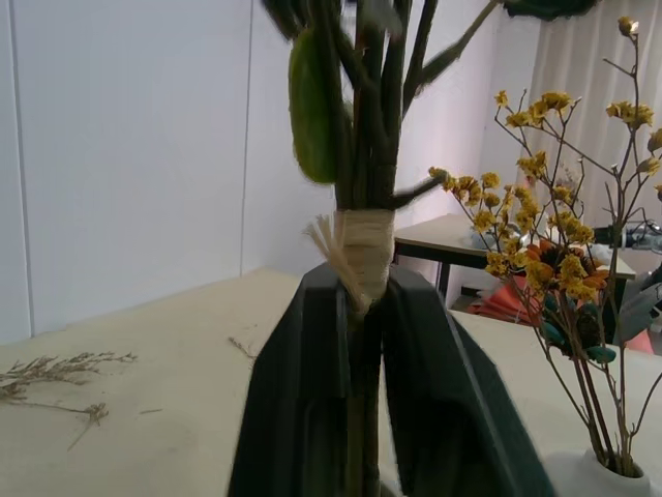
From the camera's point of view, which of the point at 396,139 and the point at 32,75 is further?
the point at 32,75

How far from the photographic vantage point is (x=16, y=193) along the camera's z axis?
432 millimetres

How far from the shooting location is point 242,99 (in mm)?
688

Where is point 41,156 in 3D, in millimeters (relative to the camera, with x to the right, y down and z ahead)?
(-319, -103, 446)

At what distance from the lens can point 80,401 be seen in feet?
1.190

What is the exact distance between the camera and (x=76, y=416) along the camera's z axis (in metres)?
0.341

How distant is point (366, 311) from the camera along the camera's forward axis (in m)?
0.080

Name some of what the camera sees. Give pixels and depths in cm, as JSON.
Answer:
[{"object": "twine binding", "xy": [365, 242], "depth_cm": 8.1}]

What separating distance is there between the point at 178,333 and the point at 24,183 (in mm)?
240

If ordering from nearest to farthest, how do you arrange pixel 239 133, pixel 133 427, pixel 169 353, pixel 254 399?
pixel 254 399
pixel 133 427
pixel 169 353
pixel 239 133

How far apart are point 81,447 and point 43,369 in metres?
0.141

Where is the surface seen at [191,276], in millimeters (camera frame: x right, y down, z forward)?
(-231, 45, 678)

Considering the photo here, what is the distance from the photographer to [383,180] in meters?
0.083

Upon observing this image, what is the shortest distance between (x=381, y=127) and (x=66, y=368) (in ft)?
1.496

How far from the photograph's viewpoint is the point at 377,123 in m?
0.080

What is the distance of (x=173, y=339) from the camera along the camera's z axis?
0.503 m

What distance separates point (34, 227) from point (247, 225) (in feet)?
1.191
